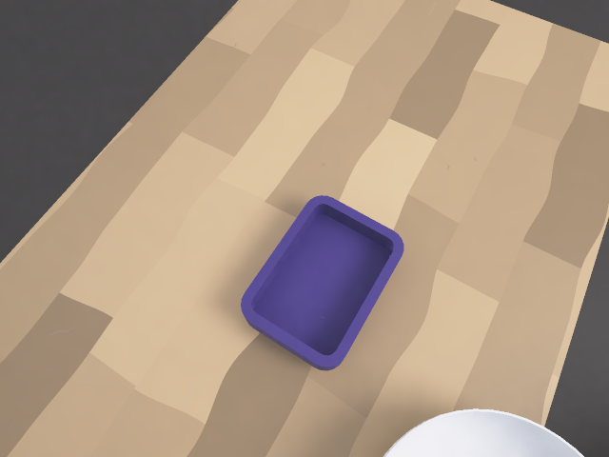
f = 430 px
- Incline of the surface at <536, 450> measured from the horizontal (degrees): 51
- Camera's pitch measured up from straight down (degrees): 24
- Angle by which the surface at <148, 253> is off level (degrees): 0
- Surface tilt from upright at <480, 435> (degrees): 50
